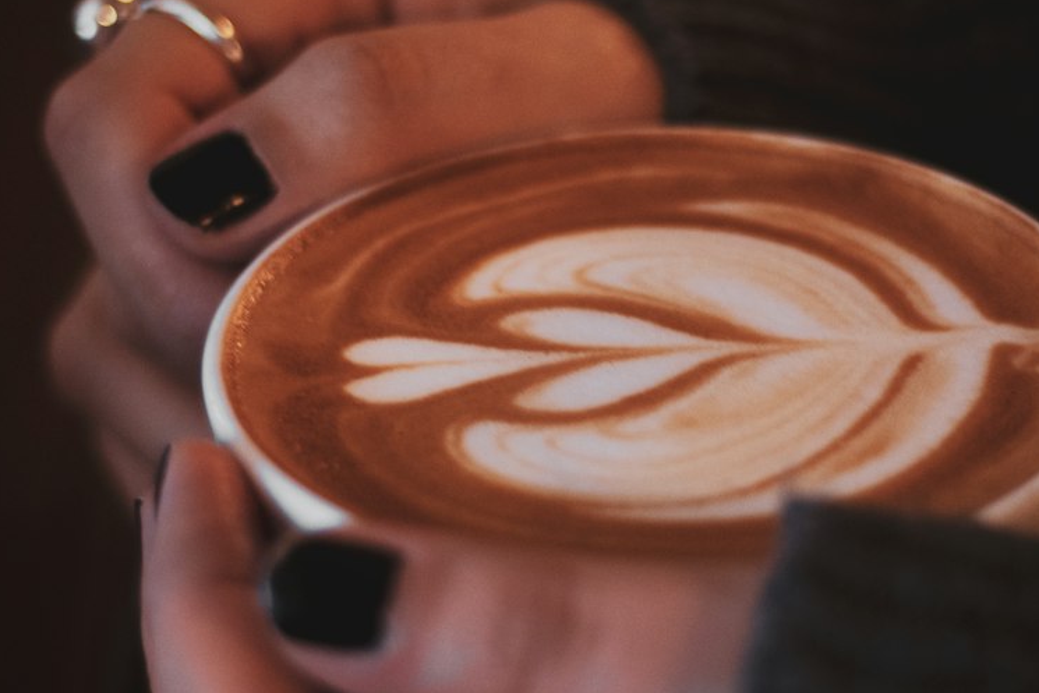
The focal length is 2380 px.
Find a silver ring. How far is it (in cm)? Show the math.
Position in the image: (135, 4)
Edges: (77, 4), (236, 34)
Apparent size = √((236 - 77)² + (34 - 4)²) = 162 px
Actual size ≈ 2.2 cm
Depth = focal length · actual size / apparent size = 2380 · 2.2 / 162 = 32.3 cm
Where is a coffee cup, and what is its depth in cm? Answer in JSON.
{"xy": [668, 347], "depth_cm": 26.1}
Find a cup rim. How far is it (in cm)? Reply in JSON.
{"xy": [997, 511], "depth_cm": 22.7}
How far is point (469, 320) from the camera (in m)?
0.267
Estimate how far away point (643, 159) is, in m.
0.296
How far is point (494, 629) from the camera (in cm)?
21.1
